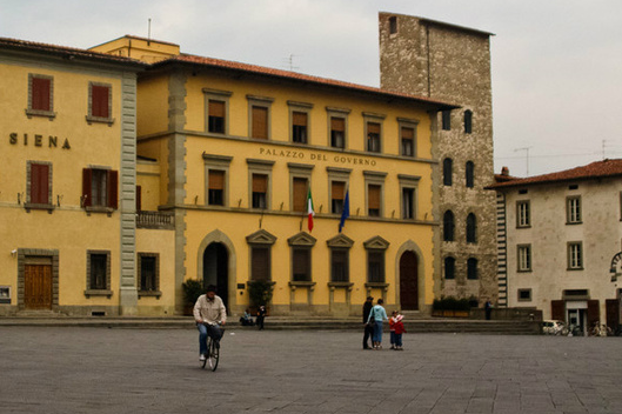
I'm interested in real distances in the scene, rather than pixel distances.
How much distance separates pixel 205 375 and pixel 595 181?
1855 inches

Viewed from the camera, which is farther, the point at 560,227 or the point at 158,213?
the point at 560,227

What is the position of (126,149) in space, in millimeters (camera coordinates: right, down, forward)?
(-7487, -2317, 42794)

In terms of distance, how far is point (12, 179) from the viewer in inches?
1551

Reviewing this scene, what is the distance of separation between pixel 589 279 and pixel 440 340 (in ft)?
90.3

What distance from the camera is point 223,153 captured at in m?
46.8

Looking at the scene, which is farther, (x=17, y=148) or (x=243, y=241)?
(x=243, y=241)

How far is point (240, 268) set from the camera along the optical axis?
4697 centimetres

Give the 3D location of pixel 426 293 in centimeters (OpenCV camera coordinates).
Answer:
(580, 437, 5450)

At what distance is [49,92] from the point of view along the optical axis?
40613mm

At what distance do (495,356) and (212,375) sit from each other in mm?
9645

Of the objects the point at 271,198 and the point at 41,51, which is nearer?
the point at 41,51

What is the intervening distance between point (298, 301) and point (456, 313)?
30.5ft

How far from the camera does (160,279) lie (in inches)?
1732

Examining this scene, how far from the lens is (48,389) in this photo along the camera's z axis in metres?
14.0

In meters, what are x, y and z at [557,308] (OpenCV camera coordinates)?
(13.97, 5.78, 61.75)

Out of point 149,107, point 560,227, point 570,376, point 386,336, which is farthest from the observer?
point 560,227

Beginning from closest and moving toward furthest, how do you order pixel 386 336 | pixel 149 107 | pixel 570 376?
pixel 570 376
pixel 386 336
pixel 149 107

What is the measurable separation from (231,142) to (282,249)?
5.55 meters

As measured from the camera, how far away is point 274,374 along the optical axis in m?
17.9

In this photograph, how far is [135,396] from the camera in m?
13.4

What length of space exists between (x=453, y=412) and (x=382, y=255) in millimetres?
40430

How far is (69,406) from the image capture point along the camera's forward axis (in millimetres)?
12166
